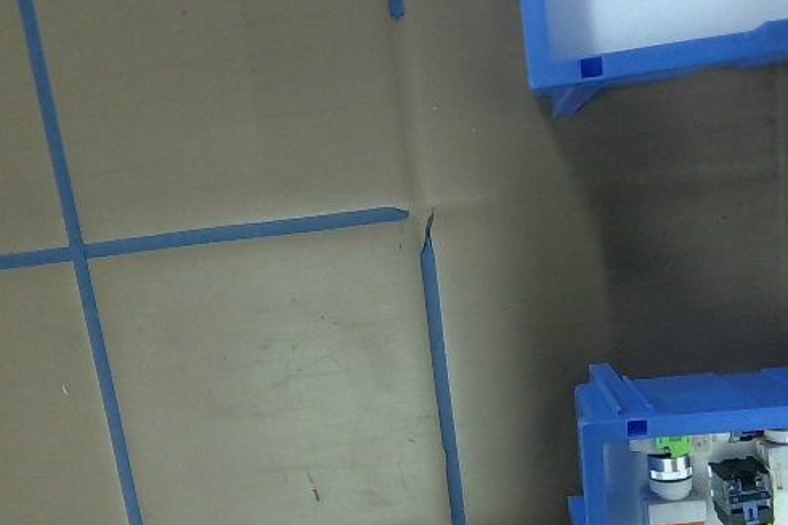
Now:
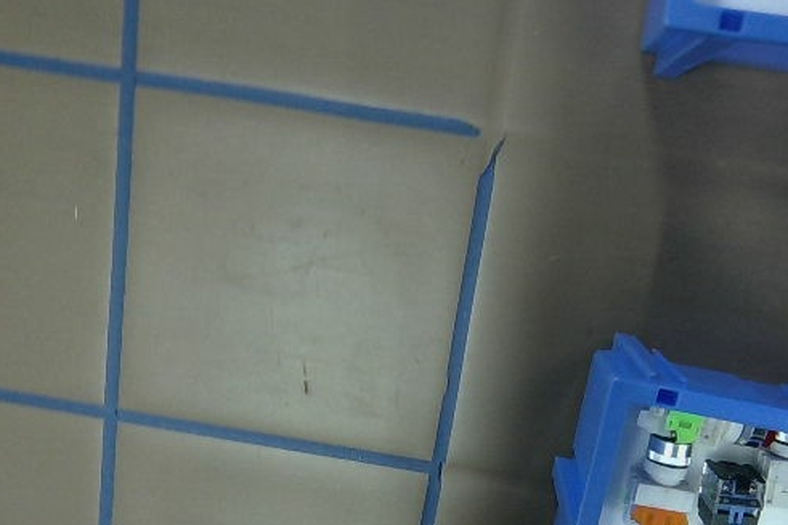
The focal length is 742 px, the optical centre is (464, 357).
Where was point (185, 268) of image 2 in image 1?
[175, 414]
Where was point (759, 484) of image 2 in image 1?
[764, 474]
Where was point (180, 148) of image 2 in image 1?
[141, 307]
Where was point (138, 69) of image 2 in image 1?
[86, 243]
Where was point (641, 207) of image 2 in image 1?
[578, 241]
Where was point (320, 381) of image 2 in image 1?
[327, 484]
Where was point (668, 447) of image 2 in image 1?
[666, 463]
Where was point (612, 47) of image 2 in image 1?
[507, 104]
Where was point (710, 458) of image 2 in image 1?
[711, 461]
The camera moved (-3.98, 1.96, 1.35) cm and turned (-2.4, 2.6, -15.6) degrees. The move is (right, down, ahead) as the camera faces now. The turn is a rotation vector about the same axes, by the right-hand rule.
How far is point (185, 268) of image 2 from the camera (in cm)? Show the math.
Same point in image 1: (175, 414)
Lens distortion: small
Without the rotation = (175, 414) rotated by (2.4, -2.6, 15.6) degrees = (135, 298)
Disparity in x = 135 − 185 = -50 px
Pixels from centre = 135 − 464 = -329 px
Depth = (focal length × move right − pixels from centre × move ahead) ÷ disparity = (742 × (-3.98) − (-329) × 1.35) ÷ (-50) = (-2953.16 − (-444.15)) ÷ (-50) = -2509.01 ÷ (-50) = 50.2 cm
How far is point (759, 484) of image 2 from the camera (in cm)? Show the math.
Same point in image 1: (764, 474)
Lens distortion: small
Without the rotation = (764, 474) rotated by (2.4, -2.6, 15.6) degrees = (687, 511)
Disparity in x = 687 − 759 = -72 px
Pixels from centre = 687 − 464 = 223 px
Depth = (focal length × move right − pixels from centre × move ahead) ÷ disparity = (742 × (-3.98) − 223 × 1.35) ÷ (-72) = (-2953.16 − 301.05) ÷ (-72) = -3254.21 ÷ (-72) = 45.2 cm
